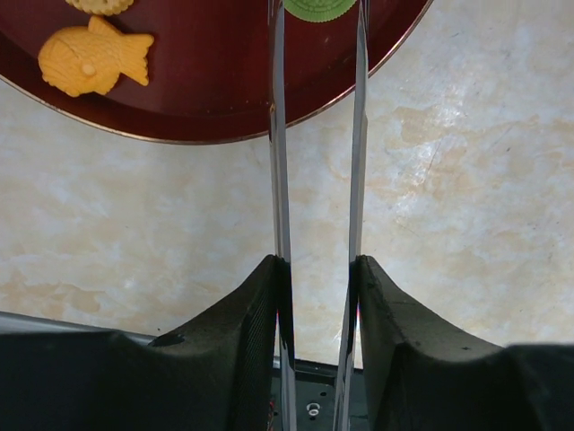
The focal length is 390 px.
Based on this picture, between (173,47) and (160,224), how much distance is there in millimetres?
128

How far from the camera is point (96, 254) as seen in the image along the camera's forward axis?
31.5cm

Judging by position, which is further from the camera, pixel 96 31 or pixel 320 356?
pixel 320 356

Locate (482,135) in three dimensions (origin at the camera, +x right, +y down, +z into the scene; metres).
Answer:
(0.136, -0.056, 0.259)

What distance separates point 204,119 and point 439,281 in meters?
0.23

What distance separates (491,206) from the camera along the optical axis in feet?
0.94

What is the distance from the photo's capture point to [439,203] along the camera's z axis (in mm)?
286

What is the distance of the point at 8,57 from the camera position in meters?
0.23

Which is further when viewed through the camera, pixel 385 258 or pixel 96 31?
pixel 385 258

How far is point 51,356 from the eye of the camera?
0.03 m

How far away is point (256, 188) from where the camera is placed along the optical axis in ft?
0.93

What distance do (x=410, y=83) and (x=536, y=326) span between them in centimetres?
27.1

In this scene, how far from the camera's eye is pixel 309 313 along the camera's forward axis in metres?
0.34

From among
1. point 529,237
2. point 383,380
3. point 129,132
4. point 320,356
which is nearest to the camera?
point 383,380

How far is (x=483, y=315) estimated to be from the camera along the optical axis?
343 millimetres

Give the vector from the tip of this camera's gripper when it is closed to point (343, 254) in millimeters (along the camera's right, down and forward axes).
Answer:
(34, 12, 162)

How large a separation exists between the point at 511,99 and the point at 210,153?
0.21 meters

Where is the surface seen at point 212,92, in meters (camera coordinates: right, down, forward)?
(-0.046, -0.077, 0.245)

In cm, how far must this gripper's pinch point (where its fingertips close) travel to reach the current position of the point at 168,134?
14.2

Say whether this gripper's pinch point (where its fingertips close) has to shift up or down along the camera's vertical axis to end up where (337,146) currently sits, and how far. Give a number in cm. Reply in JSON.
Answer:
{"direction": "up", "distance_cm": 6.7}

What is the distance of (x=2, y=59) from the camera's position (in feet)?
0.74

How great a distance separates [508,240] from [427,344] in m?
0.28

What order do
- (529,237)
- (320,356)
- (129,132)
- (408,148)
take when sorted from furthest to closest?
(320,356)
(529,237)
(408,148)
(129,132)

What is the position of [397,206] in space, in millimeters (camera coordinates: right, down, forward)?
(84, -7, 288)

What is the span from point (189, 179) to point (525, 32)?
239 mm

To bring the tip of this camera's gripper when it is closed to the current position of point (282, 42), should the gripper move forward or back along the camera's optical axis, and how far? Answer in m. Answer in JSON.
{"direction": "forward", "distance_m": 0.073}

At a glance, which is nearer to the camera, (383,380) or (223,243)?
(383,380)
